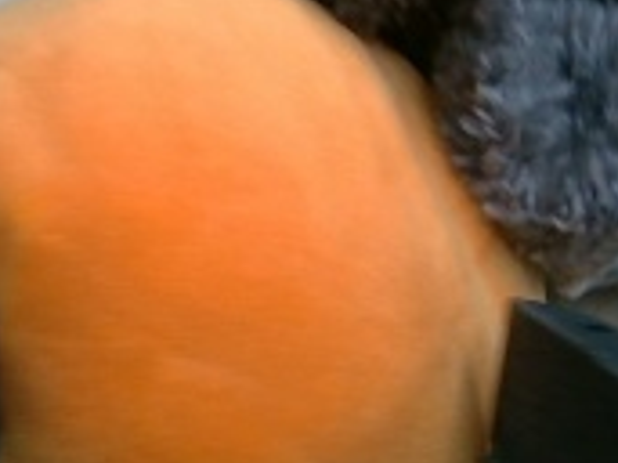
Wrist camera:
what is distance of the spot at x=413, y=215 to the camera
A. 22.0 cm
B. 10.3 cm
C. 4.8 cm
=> B. 10.3 cm
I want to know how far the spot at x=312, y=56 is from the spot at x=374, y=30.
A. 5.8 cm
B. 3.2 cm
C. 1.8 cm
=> B. 3.2 cm
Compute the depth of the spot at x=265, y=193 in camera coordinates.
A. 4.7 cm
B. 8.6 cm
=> B. 8.6 cm
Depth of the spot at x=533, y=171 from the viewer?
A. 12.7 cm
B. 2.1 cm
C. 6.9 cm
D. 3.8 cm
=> A. 12.7 cm
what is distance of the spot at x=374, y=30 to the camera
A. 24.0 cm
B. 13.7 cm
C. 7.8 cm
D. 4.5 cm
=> B. 13.7 cm
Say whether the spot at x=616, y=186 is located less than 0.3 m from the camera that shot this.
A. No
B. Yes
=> B. Yes
